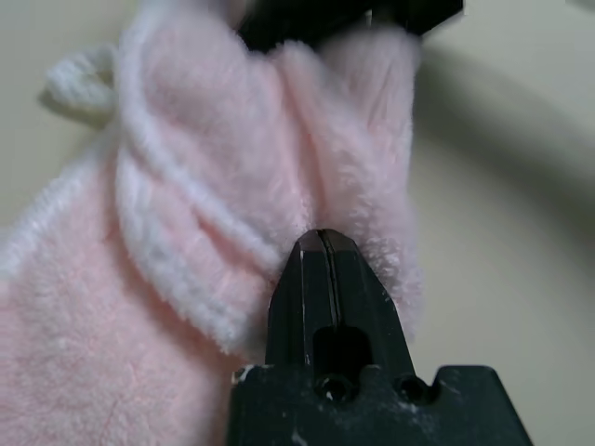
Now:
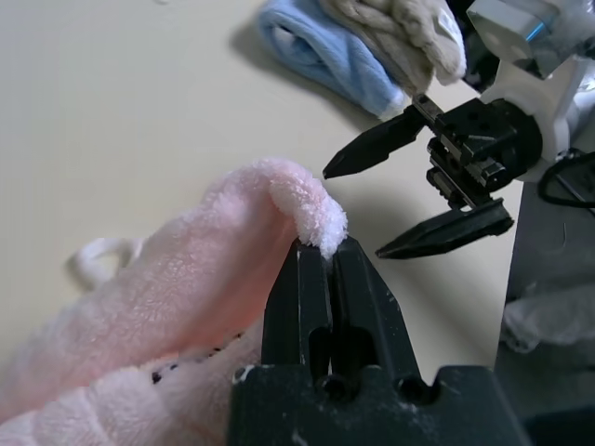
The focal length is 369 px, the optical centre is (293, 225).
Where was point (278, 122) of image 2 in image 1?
out of view
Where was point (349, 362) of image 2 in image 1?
on the gripper
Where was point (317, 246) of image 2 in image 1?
moved
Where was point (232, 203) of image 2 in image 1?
moved
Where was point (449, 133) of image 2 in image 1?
out of view
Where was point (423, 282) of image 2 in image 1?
[489, 110]
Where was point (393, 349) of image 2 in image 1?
on the gripper
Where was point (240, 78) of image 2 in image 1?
out of view
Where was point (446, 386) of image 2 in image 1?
on the gripper
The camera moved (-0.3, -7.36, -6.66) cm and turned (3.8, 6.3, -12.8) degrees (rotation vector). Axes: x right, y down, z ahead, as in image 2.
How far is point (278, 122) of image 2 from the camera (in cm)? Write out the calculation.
Same point in image 1: out of view, so can't triangulate
Depth ≈ 32.1 cm
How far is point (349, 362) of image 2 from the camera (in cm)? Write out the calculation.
Same point in image 1: it moves with the camera, so can't triangulate
Depth ≈ 8.5 cm
